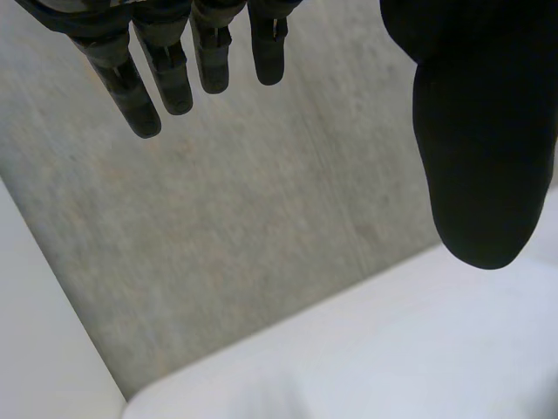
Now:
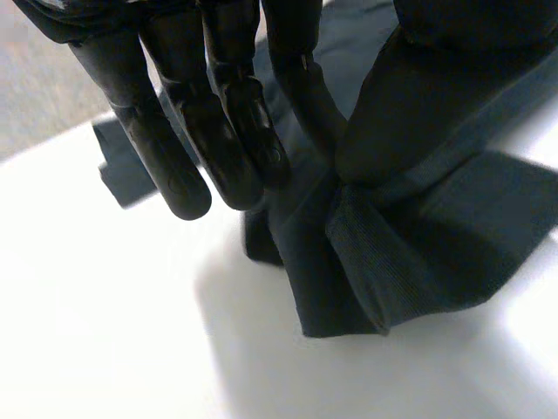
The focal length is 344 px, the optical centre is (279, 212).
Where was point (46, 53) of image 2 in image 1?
[233, 280]
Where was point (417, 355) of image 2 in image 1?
out of view
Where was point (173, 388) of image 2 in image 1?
out of view
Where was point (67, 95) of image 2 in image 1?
[241, 313]
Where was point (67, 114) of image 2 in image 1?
[237, 328]
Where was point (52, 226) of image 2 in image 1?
out of view
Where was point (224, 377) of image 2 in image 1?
out of view
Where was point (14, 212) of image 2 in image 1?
out of view
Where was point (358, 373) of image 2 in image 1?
out of view
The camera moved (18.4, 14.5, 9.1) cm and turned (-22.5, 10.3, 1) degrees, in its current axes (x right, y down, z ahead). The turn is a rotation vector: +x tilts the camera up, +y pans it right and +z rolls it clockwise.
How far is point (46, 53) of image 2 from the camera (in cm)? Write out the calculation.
Match in image 1: (233, 280)
Lens distortion: small
Corrected for the turn = (233, 280) rotated by (22.5, -10.3, -1) degrees = (167, 144)
Disparity in x = 167 - 46 = 121 px
Pixels from centre = 167 - 279 = -112 px
Depth = (focal length × move right - pixels from centre × move ahead) / disparity = (344 × 18.4 - (-112) × 9.1) / 121 = (6329.6 - (-1019.2)) / 121 = 7348.8 / 121 = 60.7 cm
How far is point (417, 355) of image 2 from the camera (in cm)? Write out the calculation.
Match in image 1: out of view, so can't triangulate
Depth by eye ≈ 27.6 cm
